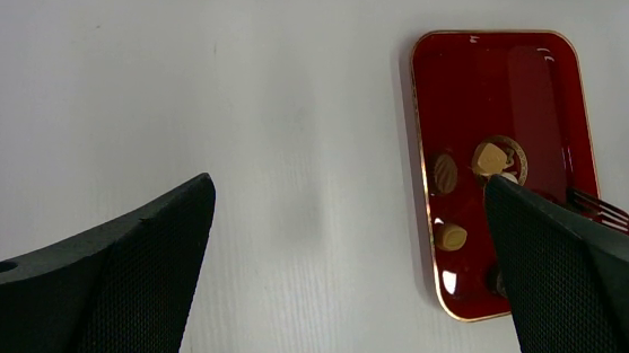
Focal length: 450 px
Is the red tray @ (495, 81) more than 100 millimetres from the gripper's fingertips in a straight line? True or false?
true
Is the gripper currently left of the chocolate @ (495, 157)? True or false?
true
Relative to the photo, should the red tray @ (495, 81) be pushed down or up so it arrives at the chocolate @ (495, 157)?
down
